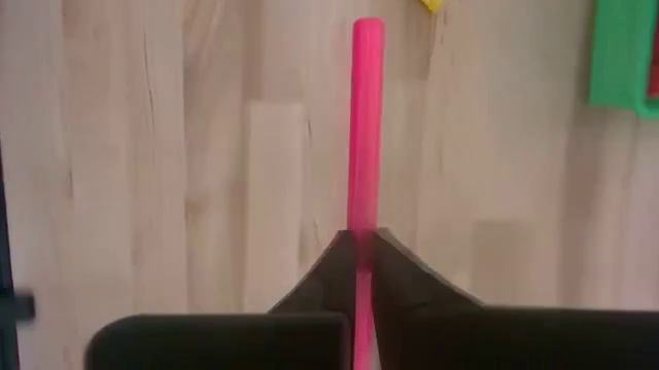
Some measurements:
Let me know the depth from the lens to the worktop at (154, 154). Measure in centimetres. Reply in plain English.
The worktop at (154, 154) sits 26.4 centimetres from the camera.
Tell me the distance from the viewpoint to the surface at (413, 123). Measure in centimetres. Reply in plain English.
Measured from the camera, the surface at (413, 123) is 25.5 centimetres away.
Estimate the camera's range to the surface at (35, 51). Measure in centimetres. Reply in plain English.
Relative to the camera, the surface at (35, 51) sits at a depth of 25.7 centimetres.
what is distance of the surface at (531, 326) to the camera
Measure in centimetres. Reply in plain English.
Looking through the camera, the surface at (531, 326) is about 3.5 centimetres away.
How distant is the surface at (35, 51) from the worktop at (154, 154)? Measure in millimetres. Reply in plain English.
Measured point to point, the worktop at (154, 154) and the surface at (35, 51) are 120 millimetres apart.
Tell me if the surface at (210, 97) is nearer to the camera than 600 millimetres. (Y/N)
Y.
